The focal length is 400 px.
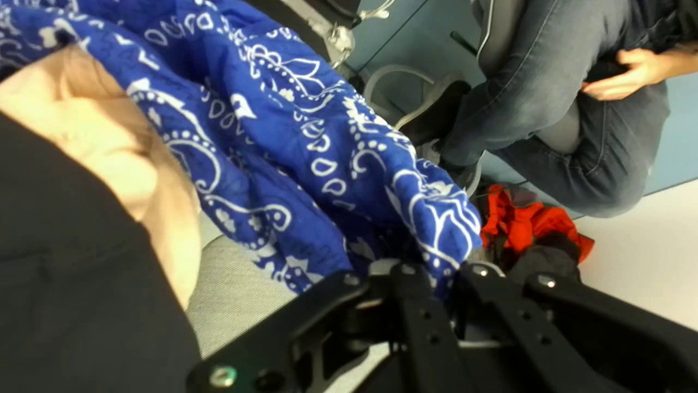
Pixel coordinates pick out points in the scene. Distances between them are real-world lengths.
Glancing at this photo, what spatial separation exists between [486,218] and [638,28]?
2.973 feet

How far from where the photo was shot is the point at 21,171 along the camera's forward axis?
0.409 ft

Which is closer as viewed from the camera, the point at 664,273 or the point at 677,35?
the point at 677,35

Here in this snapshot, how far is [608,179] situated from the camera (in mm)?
792

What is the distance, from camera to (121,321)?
0.136 meters

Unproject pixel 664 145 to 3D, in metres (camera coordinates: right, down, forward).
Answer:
(1.072, -0.182, 1.370)

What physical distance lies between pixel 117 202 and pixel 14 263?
0.110ft

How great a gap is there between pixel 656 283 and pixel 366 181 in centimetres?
158.9

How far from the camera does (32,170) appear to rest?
126 mm

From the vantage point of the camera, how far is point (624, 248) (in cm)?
149.4

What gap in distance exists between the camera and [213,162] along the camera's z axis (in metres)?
0.149

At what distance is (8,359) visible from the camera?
0.385 feet

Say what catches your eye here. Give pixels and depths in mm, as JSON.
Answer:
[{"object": "seated person", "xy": [523, 109], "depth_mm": 763}]

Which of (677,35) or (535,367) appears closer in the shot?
(535,367)

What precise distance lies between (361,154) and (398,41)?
1352mm

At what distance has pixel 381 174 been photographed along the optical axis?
145 millimetres

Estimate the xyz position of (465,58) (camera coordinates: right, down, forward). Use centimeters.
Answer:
(38.4, -46.8, 133.7)

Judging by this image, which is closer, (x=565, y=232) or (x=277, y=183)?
(x=277, y=183)
